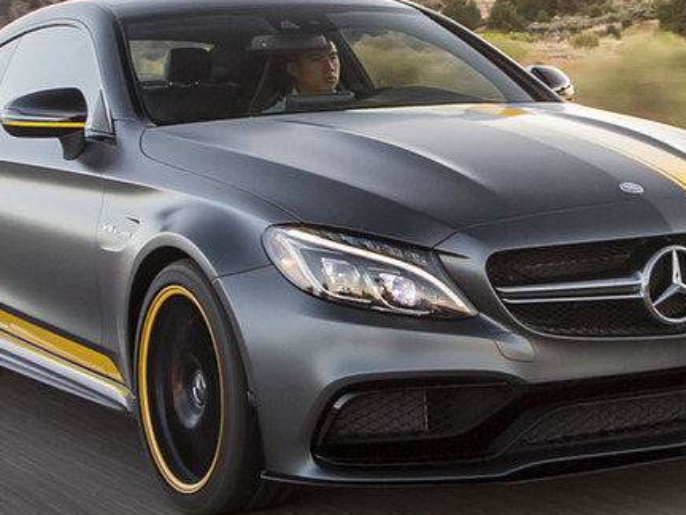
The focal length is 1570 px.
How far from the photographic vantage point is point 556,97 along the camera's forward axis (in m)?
5.87

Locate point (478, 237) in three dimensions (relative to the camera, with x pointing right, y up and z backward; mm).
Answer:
(341, 51, -3980)

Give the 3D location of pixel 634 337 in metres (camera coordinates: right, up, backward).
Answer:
(0.73, -0.20, -4.01)

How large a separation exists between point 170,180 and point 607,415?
1.44 metres

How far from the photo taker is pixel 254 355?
4.11 m

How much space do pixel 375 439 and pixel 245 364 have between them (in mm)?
397

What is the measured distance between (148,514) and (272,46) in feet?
5.98

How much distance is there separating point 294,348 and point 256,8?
2.09m

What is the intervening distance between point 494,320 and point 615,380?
35 centimetres

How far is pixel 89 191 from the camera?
5034 mm

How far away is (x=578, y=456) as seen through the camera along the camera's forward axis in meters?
4.00

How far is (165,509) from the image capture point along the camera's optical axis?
15.0 feet

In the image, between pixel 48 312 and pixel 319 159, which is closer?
pixel 319 159

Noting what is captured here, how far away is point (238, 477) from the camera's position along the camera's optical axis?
4259mm

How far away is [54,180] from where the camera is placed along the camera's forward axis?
5284 millimetres

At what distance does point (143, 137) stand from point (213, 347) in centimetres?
89

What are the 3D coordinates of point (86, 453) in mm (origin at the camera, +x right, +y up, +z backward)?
(-857, -653, -5278)

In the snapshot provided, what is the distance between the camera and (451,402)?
13.1 ft

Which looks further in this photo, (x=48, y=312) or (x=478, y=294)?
(x=48, y=312)

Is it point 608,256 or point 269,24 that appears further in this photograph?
point 269,24

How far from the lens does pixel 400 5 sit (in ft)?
20.6
